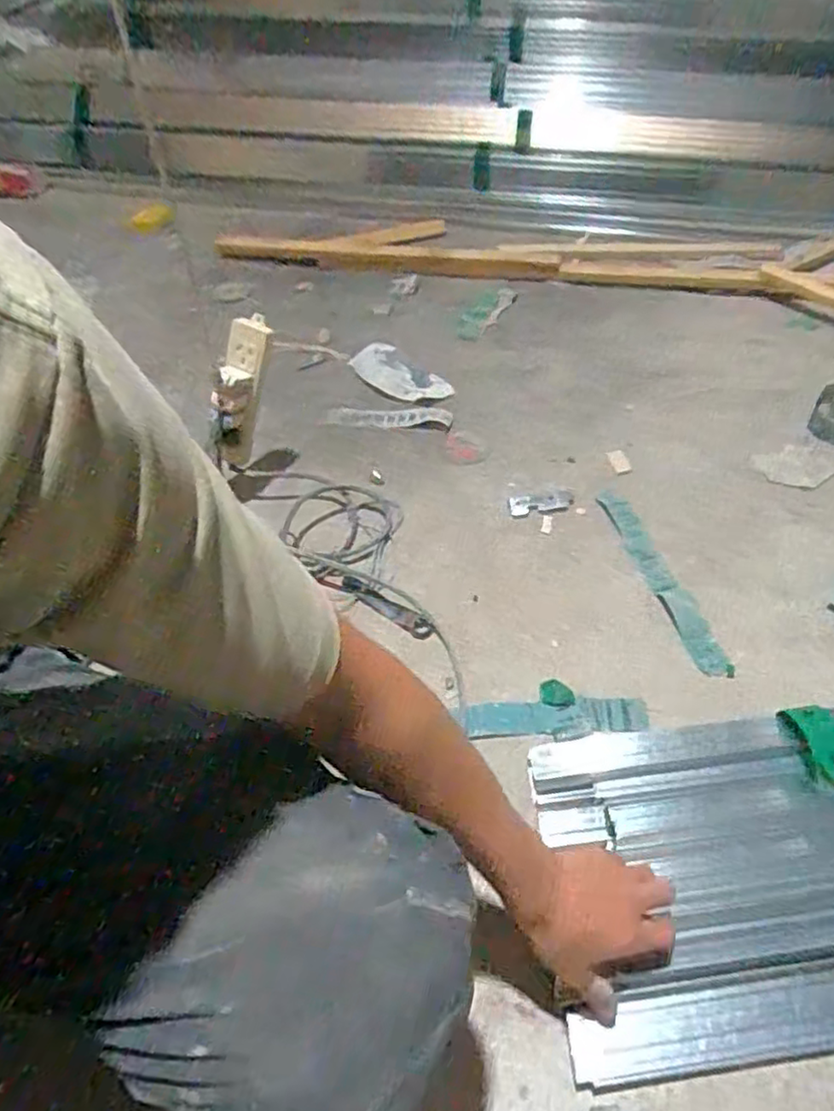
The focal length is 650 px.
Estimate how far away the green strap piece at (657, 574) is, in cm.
87.2
